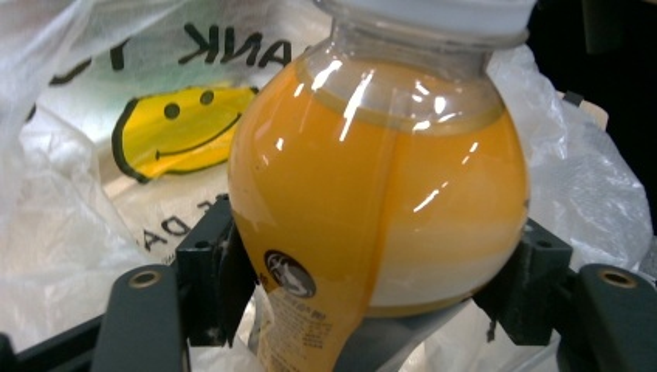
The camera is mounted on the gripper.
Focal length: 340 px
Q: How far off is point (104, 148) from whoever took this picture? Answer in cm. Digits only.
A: 20.4
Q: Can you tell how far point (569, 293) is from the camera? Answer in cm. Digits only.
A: 7.0
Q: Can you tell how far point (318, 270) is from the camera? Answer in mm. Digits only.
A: 62
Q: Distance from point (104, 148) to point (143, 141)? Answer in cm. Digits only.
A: 2.4
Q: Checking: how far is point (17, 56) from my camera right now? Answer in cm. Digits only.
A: 12.0
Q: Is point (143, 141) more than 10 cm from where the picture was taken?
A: Yes
